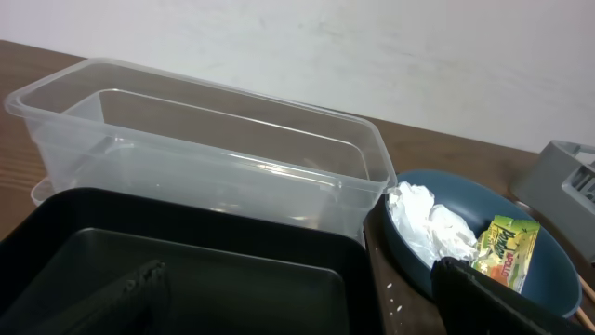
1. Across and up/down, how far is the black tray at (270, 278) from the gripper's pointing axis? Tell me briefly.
It's 2.6 centimeters to the left and 13.4 centimeters down.
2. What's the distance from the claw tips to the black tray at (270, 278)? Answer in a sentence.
The gap between the jaw tips and the black tray at (270, 278) is about 18.6 centimeters.
